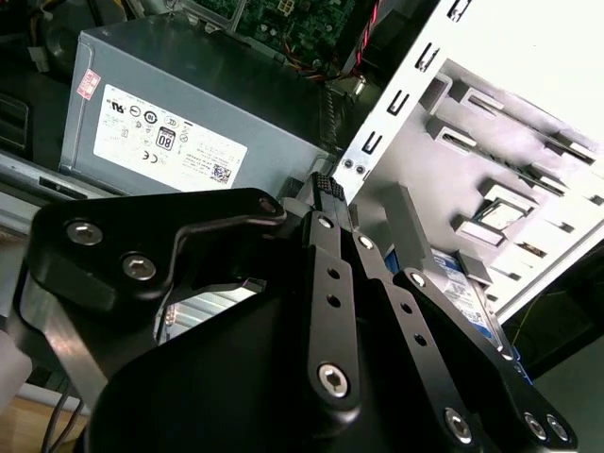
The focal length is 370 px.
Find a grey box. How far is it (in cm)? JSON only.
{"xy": [206, 79], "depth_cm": 20.1}
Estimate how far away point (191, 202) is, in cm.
9.8
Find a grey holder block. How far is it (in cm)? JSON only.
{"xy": [445, 134], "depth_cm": 33.1}
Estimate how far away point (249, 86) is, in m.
0.227
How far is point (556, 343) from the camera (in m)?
1.655
